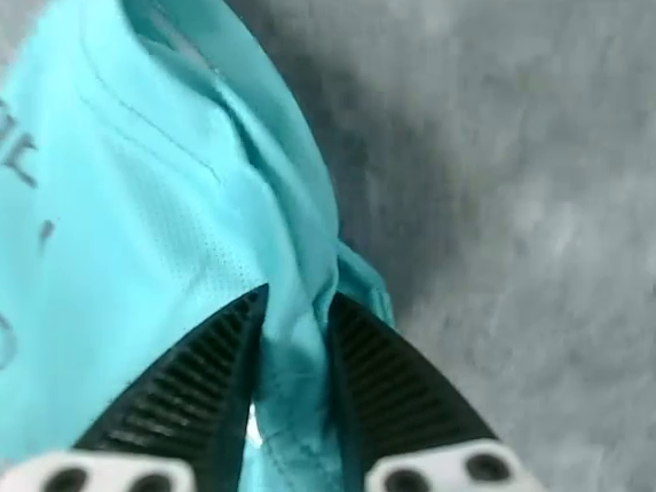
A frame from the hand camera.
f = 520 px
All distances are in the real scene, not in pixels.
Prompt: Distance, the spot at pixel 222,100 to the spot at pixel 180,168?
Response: Approximately 2.1 centimetres

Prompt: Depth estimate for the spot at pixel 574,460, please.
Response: Approximately 16.5 centimetres

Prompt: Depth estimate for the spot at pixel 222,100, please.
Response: Approximately 12.3 centimetres

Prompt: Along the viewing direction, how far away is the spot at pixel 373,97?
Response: Approximately 14.7 centimetres

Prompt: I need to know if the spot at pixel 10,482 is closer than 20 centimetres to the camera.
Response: Yes

